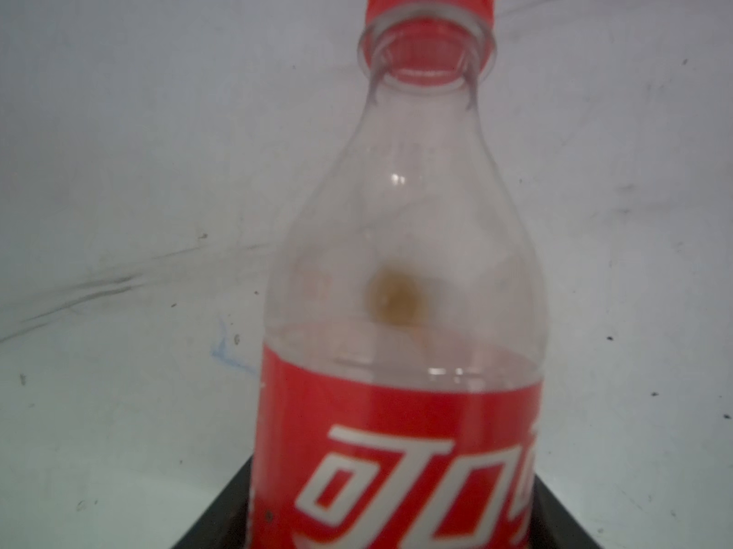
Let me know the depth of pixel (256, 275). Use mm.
Roughly 104 millimeters
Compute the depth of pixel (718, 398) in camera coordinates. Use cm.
Roughly 10.8 centimeters
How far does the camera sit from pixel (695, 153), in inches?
Roughly 4.1 inches
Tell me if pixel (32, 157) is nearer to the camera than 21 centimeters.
Yes
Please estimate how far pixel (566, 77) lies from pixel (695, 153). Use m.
Roughly 0.052 meters
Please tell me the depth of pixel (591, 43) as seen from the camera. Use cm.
Roughly 10.2 centimeters
